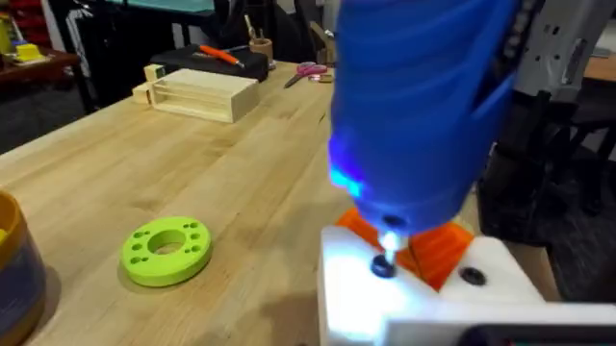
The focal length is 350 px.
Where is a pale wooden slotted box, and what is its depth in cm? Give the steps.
Pixel: (213, 96)
Edge pixels: (149, 87), (257, 103)
Size in pixels = sqrt((257 - 149)**2 + (103 - 87)**2) = 109 px
True size ~ 21.4 cm
Depth = focal length * true size / size in pixels = 350 * 21.4 / 109 = 68.7 cm
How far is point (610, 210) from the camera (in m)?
1.674
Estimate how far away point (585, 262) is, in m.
1.393
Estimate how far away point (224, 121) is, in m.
0.663
